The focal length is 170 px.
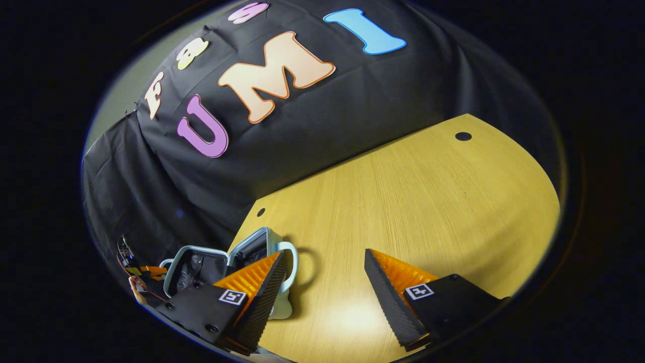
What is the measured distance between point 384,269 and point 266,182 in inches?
25.69

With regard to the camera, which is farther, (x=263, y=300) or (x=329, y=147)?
(x=329, y=147)

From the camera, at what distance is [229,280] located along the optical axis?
0.275 ft

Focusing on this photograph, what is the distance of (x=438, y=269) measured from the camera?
181 millimetres

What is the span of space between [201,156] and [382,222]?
789 mm

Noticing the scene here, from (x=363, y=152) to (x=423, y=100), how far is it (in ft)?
1.089

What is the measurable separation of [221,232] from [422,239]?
1.064m

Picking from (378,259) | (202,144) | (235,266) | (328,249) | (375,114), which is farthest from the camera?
(202,144)

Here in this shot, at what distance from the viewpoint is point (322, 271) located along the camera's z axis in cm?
30.5

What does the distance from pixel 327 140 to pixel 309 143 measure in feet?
0.217

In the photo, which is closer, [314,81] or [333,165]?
[314,81]

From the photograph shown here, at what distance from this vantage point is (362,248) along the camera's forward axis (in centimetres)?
30.2

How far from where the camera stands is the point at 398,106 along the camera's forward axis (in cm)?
43.5

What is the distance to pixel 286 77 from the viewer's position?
413 millimetres

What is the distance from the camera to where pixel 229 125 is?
517 mm

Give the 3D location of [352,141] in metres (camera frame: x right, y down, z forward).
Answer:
(0.109, -0.177, 0.537)

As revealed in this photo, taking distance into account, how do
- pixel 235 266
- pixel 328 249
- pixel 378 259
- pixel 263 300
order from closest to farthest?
pixel 263 300
pixel 378 259
pixel 328 249
pixel 235 266

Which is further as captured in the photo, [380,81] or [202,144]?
[202,144]

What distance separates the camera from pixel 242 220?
2.820 ft

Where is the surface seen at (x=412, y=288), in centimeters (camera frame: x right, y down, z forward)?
(5.4, 6.8, 6.5)

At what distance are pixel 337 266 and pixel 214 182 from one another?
71.9 cm

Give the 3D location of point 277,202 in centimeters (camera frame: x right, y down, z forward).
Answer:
(-18.2, 7.4, 64.6)

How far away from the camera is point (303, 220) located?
1.559 feet
